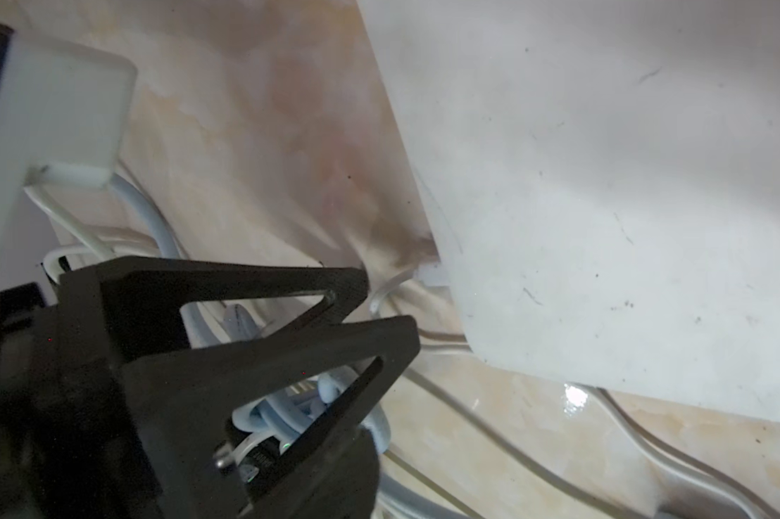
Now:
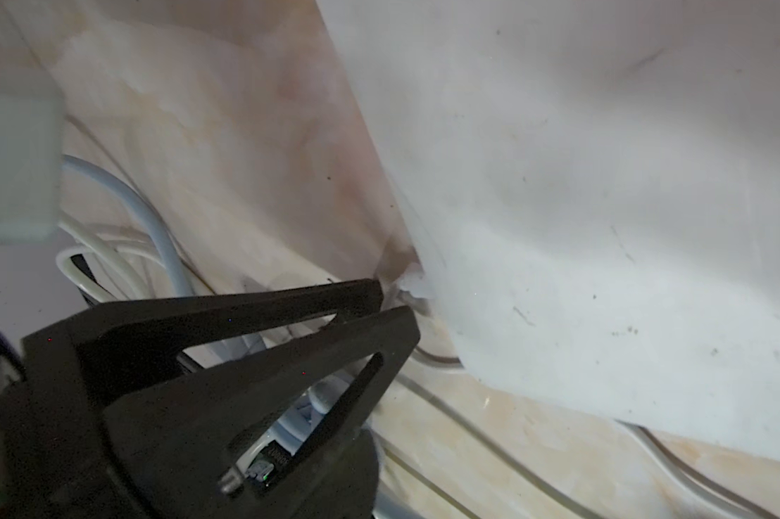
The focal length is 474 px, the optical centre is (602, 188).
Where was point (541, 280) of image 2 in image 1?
[549, 263]
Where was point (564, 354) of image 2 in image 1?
[566, 330]
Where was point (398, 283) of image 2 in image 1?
[409, 274]
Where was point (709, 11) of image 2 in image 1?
[698, 39]
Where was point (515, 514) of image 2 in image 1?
[507, 501]
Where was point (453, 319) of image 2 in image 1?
[465, 303]
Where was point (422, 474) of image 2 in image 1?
[415, 468]
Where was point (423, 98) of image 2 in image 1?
[454, 104]
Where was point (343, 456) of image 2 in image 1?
on the gripper
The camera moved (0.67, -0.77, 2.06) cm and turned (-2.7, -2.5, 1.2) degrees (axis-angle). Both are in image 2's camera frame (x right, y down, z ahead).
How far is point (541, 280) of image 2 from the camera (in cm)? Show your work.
In image 1: (549, 263)
Lens distortion: small
Corrected for the turn = (549, 263) rotated by (2.7, 2.5, -1.2) degrees = (571, 241)
Parallax in y = 241 - 280 = -39 px
Pixels from centre = 241 - 188 = 53 px
Depth = (focal length * move down - pixels from centre * move ahead) / parallax = (474 * (-0.77) - 53 * 2.06) / (-39) = (-364.98 - 109.18) / (-39) = -474.16 / (-39) = 12.2 cm
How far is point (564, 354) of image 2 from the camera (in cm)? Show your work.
In image 1: (566, 330)
Lens distortion: small, but non-square pixels can throw off triangulation
Estimated depth ~ 12.9 cm
